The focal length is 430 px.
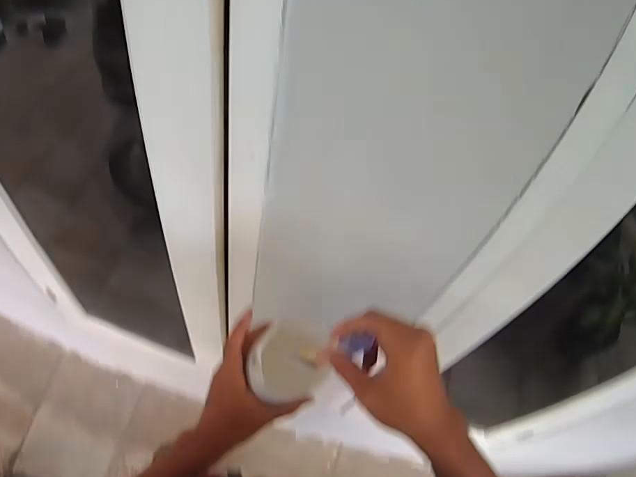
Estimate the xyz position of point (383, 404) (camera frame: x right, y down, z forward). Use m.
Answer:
(0.059, 0.139, 0.342)

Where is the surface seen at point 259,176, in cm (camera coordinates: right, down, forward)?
(-6.1, -6.5, 44.6)

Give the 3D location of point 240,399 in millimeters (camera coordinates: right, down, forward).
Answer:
(-79, 174, 435)

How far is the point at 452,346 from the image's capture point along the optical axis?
705mm

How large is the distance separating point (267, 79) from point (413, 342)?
0.247m

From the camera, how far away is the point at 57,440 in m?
1.289

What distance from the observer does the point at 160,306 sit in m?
1.666

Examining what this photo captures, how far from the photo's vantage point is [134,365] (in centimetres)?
149.9

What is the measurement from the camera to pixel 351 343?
35.9 cm

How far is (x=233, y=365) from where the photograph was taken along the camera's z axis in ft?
1.446

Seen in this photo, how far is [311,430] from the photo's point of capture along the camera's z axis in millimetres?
1538

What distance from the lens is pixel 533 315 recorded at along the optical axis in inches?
66.48

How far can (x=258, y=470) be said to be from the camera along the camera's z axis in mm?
1402
